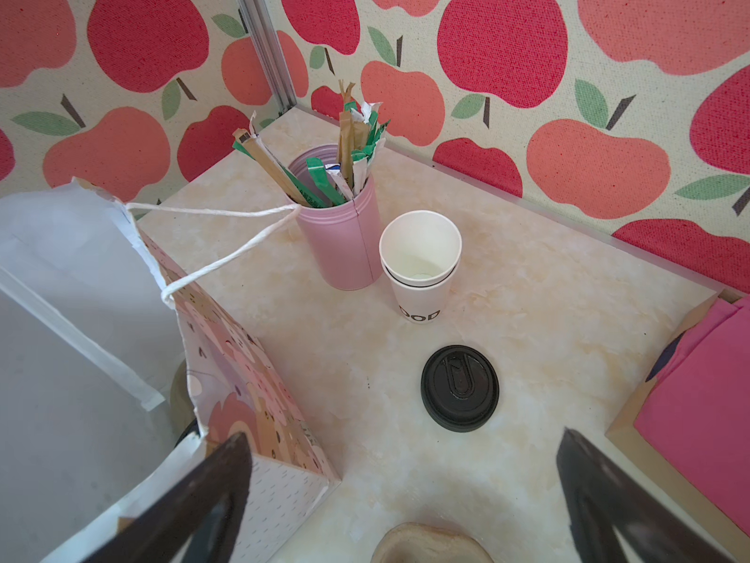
Question: in this photo, which way does the black lid have to slide to end up at the pink napkin at (743, 417): right or left?
Answer: right

Question: In the robot's view, is the black lid narrower than 5 centimeters?
Answer: no

